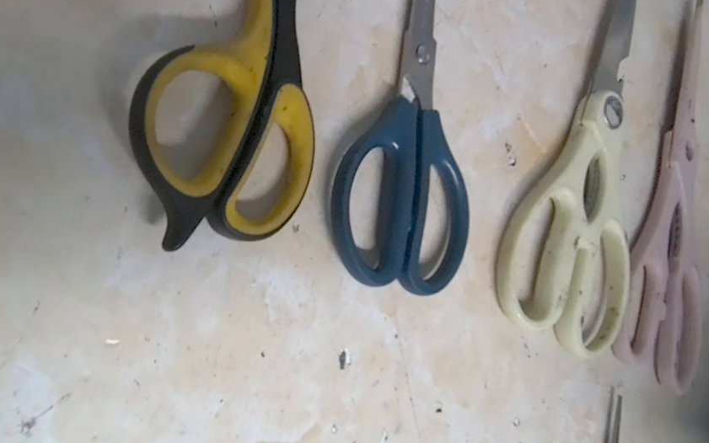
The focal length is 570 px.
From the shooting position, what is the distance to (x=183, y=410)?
0.180 metres

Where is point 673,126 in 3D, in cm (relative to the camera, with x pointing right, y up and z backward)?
(16.9, 4.9, -34.8)

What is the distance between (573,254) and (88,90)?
22.2 centimetres

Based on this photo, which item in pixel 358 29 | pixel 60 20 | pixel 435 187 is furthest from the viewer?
pixel 435 187

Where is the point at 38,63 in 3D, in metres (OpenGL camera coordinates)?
(-0.094, 0.044, -0.153)

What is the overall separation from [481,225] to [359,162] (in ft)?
0.255

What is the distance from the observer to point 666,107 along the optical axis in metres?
0.359

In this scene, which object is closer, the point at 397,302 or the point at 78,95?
the point at 78,95

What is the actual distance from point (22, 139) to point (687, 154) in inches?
13.65

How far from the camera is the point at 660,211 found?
0.338 meters

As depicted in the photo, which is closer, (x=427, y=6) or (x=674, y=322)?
(x=427, y=6)

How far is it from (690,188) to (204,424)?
0.301 metres

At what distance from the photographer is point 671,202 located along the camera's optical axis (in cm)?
34.3

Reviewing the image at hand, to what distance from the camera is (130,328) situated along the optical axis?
169 millimetres

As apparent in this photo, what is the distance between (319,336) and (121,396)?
0.075m

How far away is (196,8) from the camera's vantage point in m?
0.185

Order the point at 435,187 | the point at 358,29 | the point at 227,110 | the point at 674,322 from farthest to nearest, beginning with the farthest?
the point at 674,322 > the point at 435,187 > the point at 358,29 > the point at 227,110

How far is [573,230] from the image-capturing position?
0.932 feet

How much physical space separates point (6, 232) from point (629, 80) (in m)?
0.317

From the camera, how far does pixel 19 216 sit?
150 mm

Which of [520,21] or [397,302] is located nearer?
[397,302]

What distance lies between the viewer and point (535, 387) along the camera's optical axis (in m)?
0.286

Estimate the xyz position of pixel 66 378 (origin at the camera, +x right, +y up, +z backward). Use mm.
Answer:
(-87, -44, -157)
